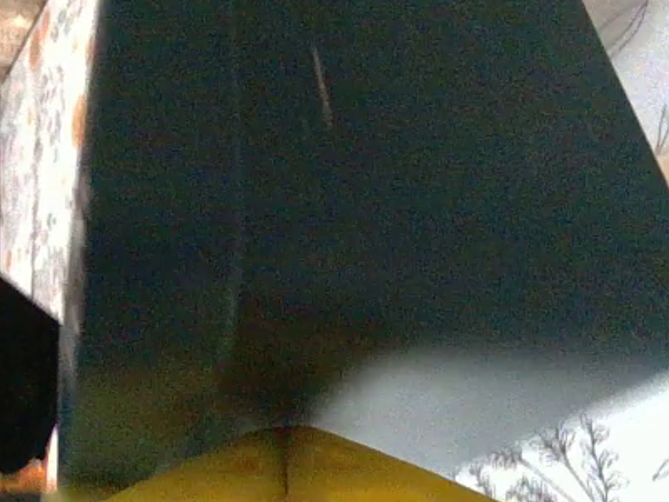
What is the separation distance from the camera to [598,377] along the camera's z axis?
8.3 cm

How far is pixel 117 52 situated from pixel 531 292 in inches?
2.22

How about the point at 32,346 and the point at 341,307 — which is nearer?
the point at 341,307

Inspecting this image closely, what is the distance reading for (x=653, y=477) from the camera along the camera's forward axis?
0.502ft

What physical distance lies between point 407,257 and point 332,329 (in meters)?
0.012

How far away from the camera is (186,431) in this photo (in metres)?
0.087

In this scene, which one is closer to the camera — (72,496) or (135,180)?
(135,180)

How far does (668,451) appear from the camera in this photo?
150 mm

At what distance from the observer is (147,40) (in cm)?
7.9

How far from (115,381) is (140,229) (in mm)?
20

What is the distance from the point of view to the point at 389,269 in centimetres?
7.3

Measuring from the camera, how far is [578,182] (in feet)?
0.274

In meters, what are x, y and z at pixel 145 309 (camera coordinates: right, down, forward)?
(-0.020, 0.006, 0.068)

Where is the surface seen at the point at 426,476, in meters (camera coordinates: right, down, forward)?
(0.010, 0.026, 0.078)

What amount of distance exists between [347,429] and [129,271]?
0.043 metres

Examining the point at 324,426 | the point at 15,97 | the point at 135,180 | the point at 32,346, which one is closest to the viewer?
the point at 135,180

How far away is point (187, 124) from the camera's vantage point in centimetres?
7.4
